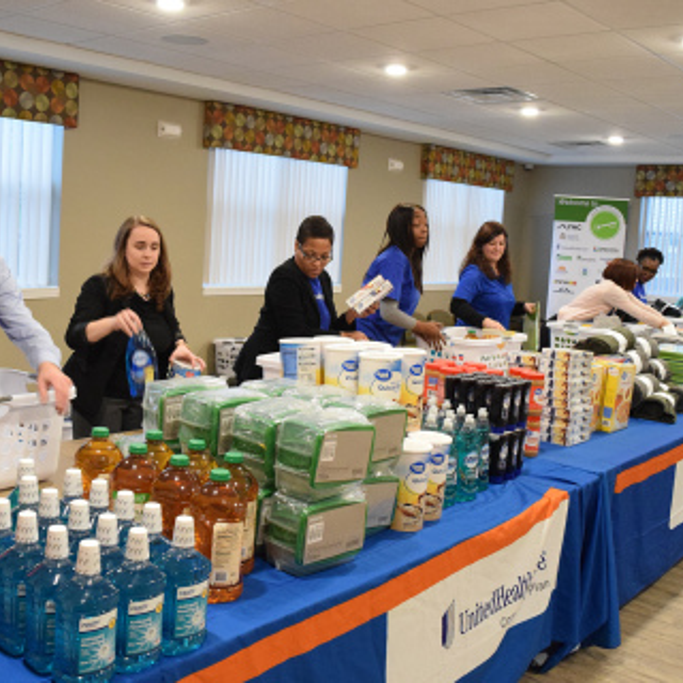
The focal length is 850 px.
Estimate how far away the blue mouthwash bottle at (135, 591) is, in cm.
126.3
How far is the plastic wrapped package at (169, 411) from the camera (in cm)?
190.0
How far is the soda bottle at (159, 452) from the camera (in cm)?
171.6
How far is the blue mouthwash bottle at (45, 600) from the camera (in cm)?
124.5
